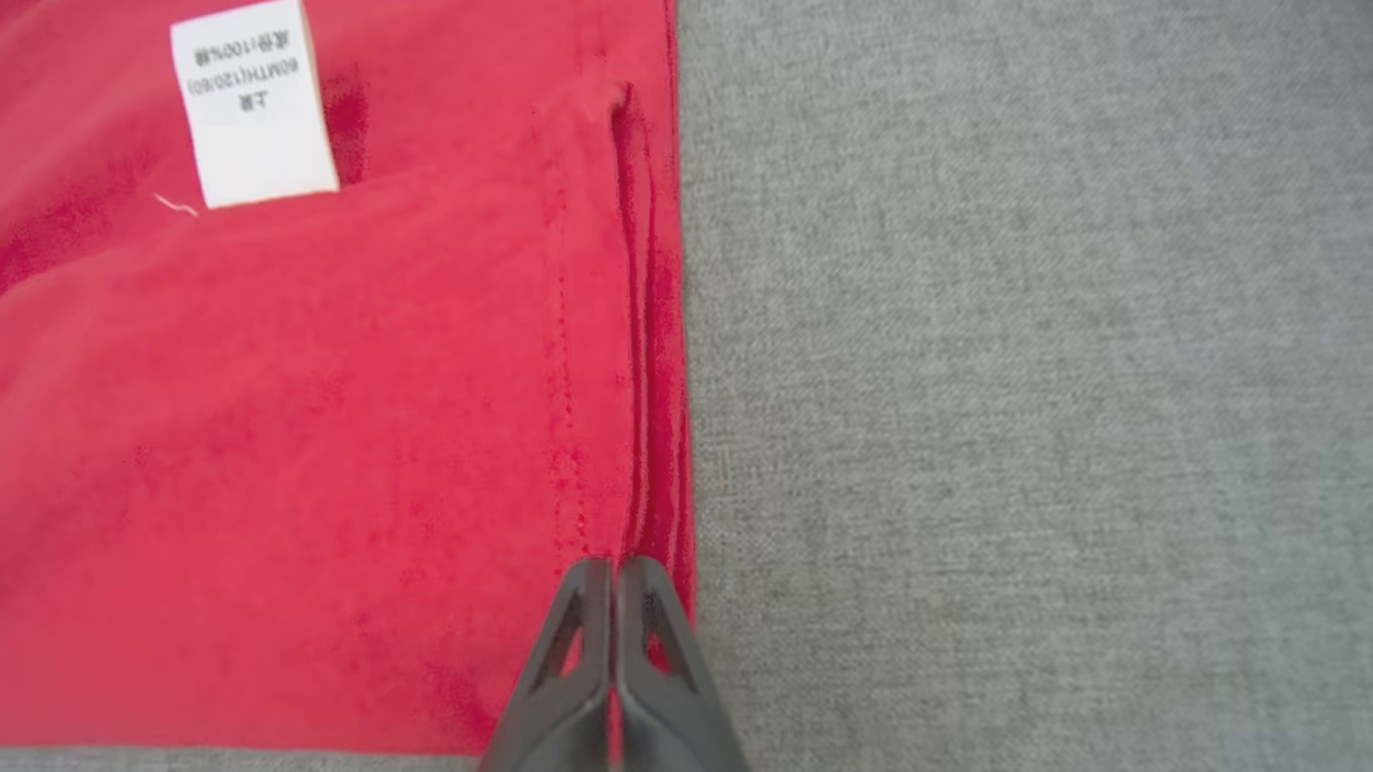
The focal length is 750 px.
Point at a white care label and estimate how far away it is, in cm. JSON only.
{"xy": [245, 52], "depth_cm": 13.1}
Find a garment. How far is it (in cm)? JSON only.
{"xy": [157, 469], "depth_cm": 12.2}
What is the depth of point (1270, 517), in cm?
9.8
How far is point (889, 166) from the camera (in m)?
0.123
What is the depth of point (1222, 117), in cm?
11.6
